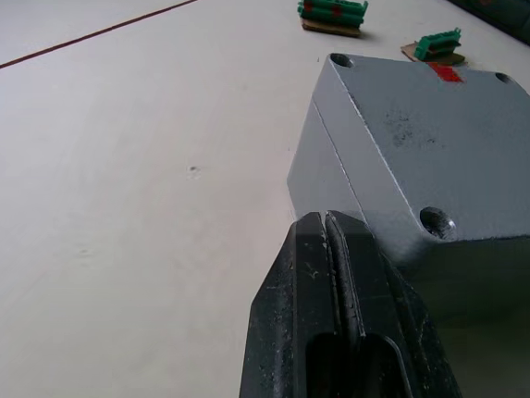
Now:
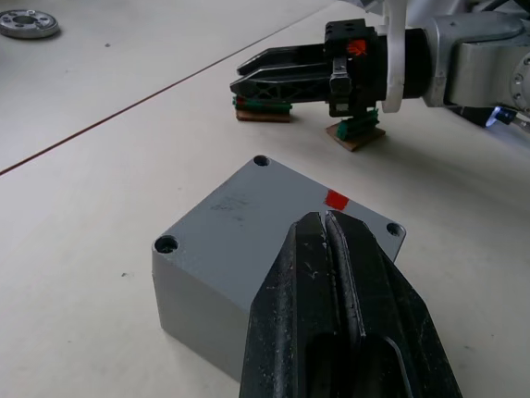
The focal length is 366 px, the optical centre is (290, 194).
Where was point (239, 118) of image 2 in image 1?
[305, 27]
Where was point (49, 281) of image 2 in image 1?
[108, 165]
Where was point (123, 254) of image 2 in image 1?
[191, 146]
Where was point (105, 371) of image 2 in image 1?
[182, 267]
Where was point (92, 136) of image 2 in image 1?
[144, 26]
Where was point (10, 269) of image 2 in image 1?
[62, 148]
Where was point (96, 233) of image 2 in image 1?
[158, 121]
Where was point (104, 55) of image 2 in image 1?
out of view
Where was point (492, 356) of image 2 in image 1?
out of view
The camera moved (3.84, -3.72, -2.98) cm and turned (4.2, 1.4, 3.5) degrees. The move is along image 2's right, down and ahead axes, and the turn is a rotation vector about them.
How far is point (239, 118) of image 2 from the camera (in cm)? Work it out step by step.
Same point in image 1: (305, 27)
Lens distortion: small
Corrected for the turn = (305, 27) rotated by (-4.2, -1.4, -3.5) degrees = (287, 58)
Disparity in y = 58 - 118 = -60 px
Pixels from centre = 58 - 194 = -136 px
Depth = (focal length * move down - pixels from centre * move ahead) / disparity = (366 * (-3.72) - (-136) * (-2.98)) / (-60) = (-1361.52 - 405.28) / (-60) = -1766.8 / (-60) = 29.4 cm
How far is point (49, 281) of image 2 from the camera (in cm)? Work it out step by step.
Same point in image 1: (108, 165)
Lens distortion: small
Corrected for the turn = (108, 165) rotated by (-4.2, -1.4, -3.5) degrees = (96, 203)
Disparity in y = 203 - 281 = -78 px
Pixels from centre = 203 - 194 = 9 px
Depth = (focal length * move down - pixels from centre * move ahead) / disparity = (366 * (-3.72) - 9 * (-2.98)) / (-78) = (-1361.52 - (-26.82)) / (-78) = -1334.7 / (-78) = 17.1 cm
